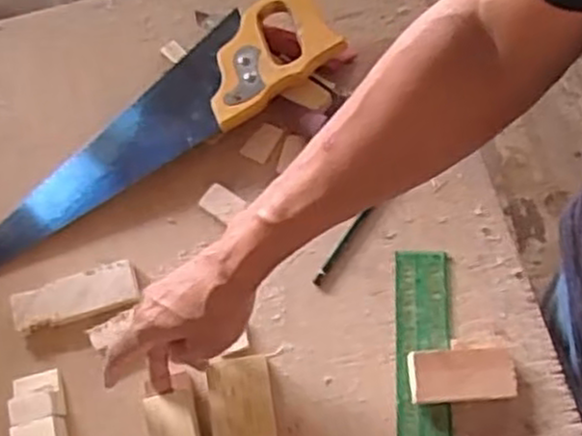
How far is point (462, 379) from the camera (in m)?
0.612
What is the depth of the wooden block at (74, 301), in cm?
67.2
